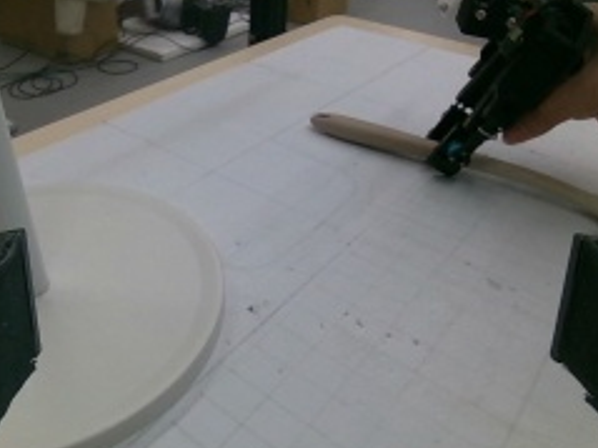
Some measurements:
- real distance the surface at x=166, y=23 to the surface at x=529, y=43 (cm): 241.8
- real distance the surface at x=91, y=103 to the surface at x=61, y=326 (cm): 186.7
- real distance the surface at x=319, y=261 to the surface at x=163, y=271 (cm): 9.6
- distance camera to the surface at x=163, y=271 (cm): 30.9
- nearer of the surface at x=61, y=326 and the surface at x=319, y=261: surface at x=61, y=326
- estimated depth of the surface at x=166, y=23 (cm): 249.7
